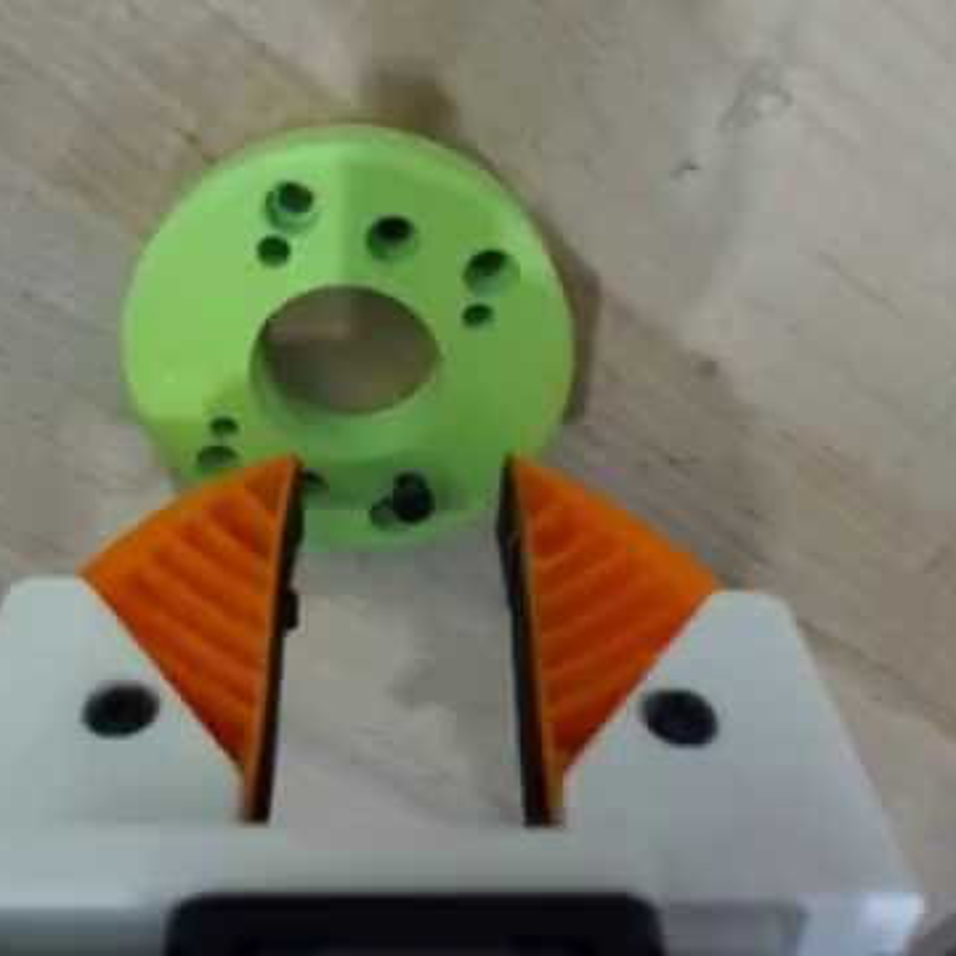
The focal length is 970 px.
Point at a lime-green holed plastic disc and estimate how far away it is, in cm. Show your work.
Position in the image: (351, 208)
Endpoints: (154, 236), (550, 430)
Apparent span = √((550 − 154)² + (430 − 236)²) = 441 px
Actual span ≈ 9.1 cm
Depth = focal length × actual span / apparent span = 970 × 9.1 / 441 = 20.0 cm
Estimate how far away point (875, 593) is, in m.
0.243
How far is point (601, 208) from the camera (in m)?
0.192
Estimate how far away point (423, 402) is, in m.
0.207
